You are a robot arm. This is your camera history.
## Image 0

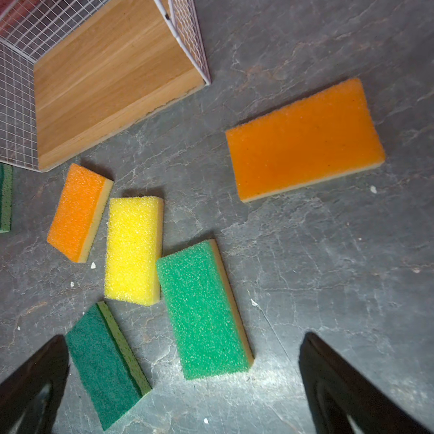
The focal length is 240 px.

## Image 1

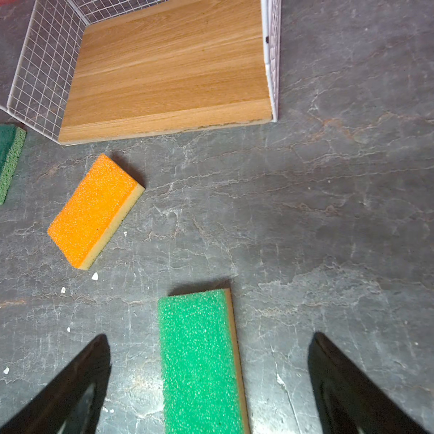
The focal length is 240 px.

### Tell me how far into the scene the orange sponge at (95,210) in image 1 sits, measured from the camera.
283 mm

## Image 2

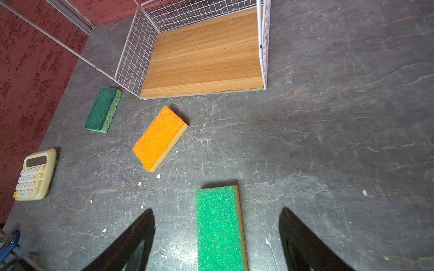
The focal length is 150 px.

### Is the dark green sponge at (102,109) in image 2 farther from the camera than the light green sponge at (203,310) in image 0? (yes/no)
yes

